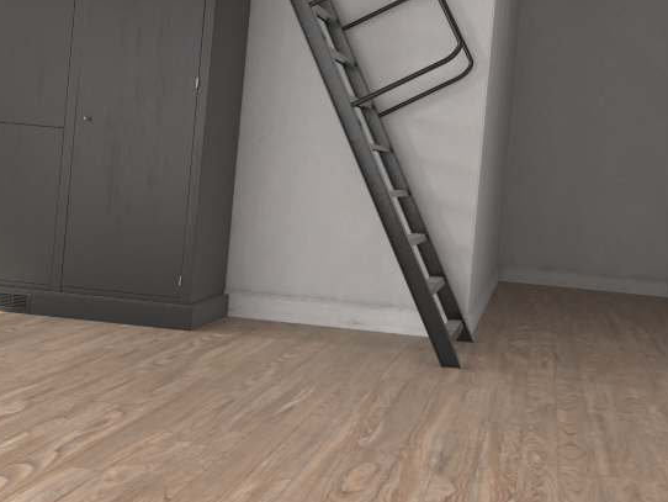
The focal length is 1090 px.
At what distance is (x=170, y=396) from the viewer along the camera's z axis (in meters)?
3.92

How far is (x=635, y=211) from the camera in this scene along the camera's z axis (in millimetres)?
8982

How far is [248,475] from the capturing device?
119 inches

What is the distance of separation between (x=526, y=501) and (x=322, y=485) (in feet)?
1.81

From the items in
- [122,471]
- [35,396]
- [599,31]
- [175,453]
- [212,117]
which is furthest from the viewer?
[599,31]

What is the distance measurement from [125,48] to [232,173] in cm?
89

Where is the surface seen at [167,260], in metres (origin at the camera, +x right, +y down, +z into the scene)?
(-0.80, 0.04, 5.39)

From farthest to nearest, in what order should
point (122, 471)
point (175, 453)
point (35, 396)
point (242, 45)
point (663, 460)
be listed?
point (242, 45) → point (35, 396) → point (663, 460) → point (175, 453) → point (122, 471)

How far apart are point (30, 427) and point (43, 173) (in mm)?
2349

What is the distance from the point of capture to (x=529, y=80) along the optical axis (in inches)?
358

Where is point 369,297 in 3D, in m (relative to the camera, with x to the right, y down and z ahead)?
(0.19, 0.25, 5.83)

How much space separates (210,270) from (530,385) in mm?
1858

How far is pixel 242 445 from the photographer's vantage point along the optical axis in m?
3.33

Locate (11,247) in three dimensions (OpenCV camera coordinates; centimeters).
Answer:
(-157, -2, 554)

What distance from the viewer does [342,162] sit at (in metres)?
5.82

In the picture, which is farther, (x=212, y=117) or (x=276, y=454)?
(x=212, y=117)

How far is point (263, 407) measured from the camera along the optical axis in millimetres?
3850

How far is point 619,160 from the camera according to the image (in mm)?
8984

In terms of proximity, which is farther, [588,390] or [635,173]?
[635,173]

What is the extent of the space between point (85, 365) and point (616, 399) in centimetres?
212

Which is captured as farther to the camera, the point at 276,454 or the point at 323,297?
the point at 323,297

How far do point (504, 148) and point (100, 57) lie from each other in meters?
3.94

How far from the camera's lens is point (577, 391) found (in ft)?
14.9
